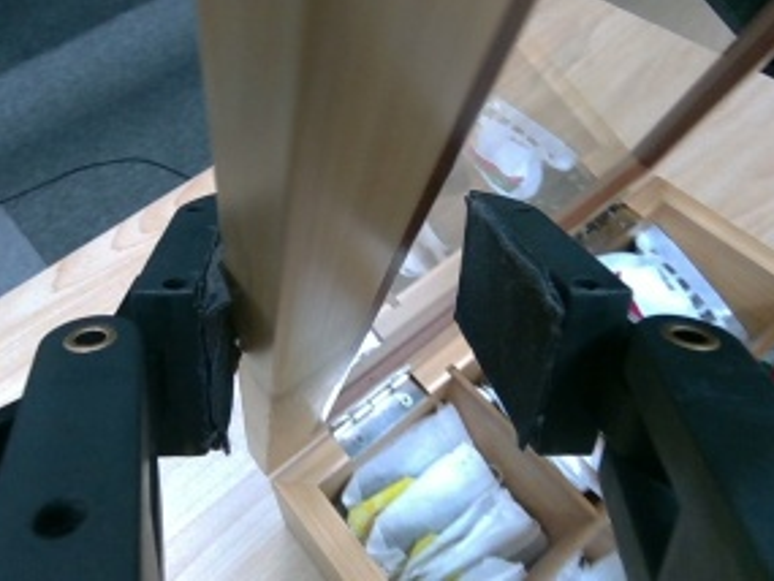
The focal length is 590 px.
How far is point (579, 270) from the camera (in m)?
0.082
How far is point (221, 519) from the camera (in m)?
0.268
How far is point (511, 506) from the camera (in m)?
0.220
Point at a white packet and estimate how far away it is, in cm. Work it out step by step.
Position in the image: (433, 438)
Opposite edges: (344, 499), (460, 420)
Size in the image = √((460 - 344)² + (499 - 420)²) = 140 px
Actual size ≈ 5.6 cm
Depth = focal length × actual size / size in the image = 590 × 5.6 / 140 = 23.6 cm
